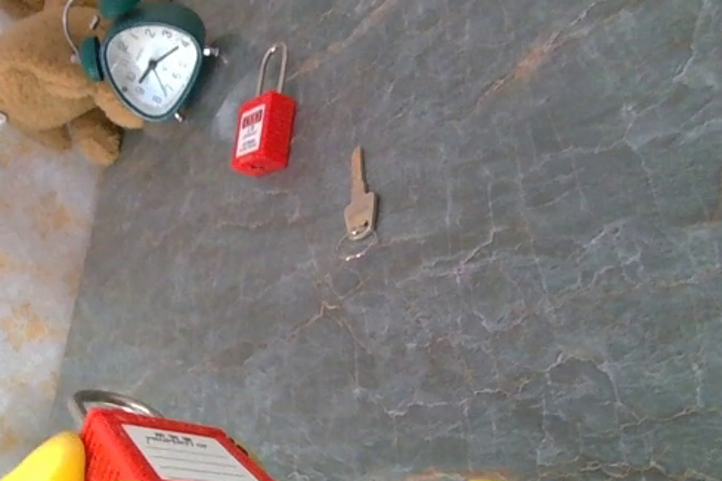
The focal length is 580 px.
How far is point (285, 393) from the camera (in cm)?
32.5
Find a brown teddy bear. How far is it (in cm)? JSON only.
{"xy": [33, 83], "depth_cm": 54.3}
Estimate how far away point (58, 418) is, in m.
0.644
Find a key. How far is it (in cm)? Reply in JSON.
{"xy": [361, 211], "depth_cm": 29.9}
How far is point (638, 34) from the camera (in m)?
0.204
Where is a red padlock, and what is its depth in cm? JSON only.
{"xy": [265, 120], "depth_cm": 35.9}
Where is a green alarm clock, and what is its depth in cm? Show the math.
Pixel: (151, 56)
Edge pixels: (119, 97), (171, 2)
Span in pixels = √((171 − 119)² + (97 − 2)²) = 108 px
True span ≈ 8.6 cm
Distance = focal length × true span ÷ span in pixels = 580 × 8.6 ÷ 108 = 46.2 cm
